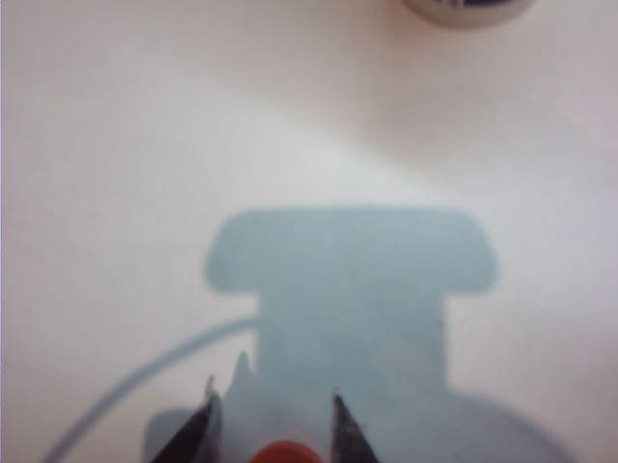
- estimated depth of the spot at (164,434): 12.2cm
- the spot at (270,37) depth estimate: 14.3cm
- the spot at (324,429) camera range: 11.8cm
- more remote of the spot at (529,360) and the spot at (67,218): The spot at (67,218)
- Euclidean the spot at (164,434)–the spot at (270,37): 12.4cm
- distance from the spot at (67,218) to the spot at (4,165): 3.0cm
